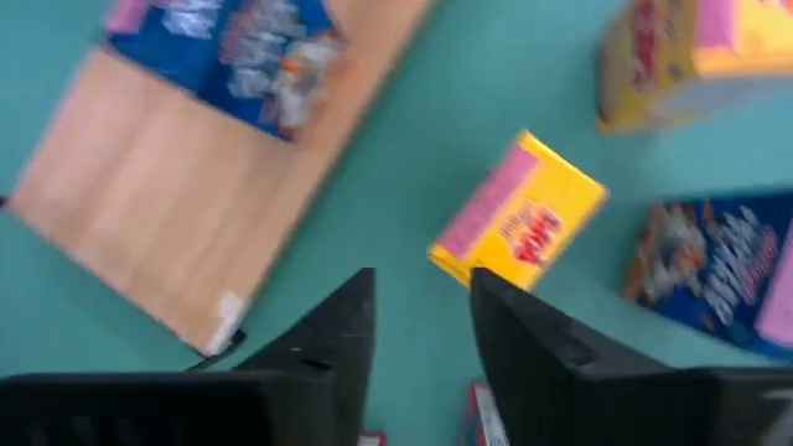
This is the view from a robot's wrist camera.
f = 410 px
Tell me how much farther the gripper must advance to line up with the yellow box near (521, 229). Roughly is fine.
About 0.07 m along the axis.

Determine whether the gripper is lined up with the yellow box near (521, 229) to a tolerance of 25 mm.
No

